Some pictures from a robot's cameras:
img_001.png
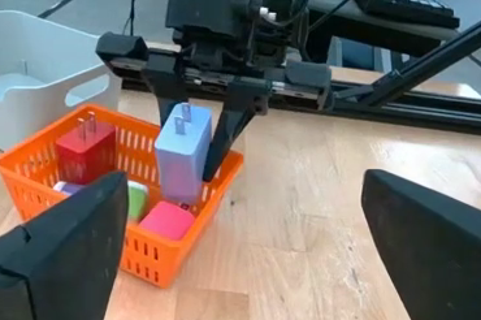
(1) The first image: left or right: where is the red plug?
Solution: Left
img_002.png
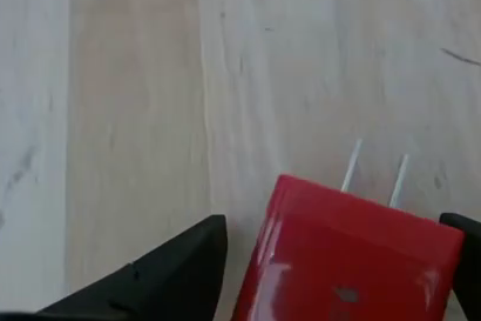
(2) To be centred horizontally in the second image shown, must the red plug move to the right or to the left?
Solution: Left
